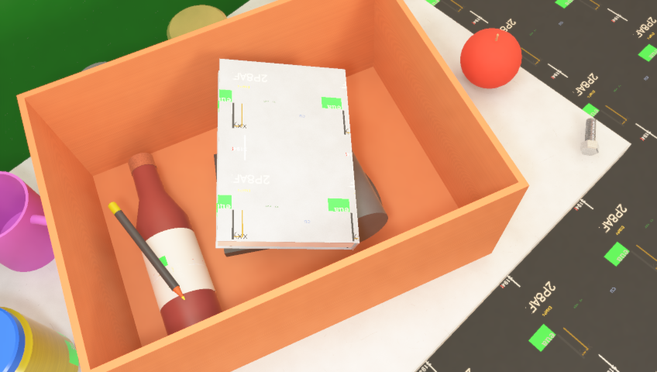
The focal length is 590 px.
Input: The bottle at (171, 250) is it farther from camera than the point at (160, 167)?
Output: no
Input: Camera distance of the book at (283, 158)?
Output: 57.0 cm
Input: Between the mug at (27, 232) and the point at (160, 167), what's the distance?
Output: 17.1 cm
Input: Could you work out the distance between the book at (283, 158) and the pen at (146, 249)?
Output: 17.5 cm
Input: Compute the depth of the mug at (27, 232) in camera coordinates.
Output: 62.9 cm
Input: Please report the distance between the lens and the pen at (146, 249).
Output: 60.7 cm
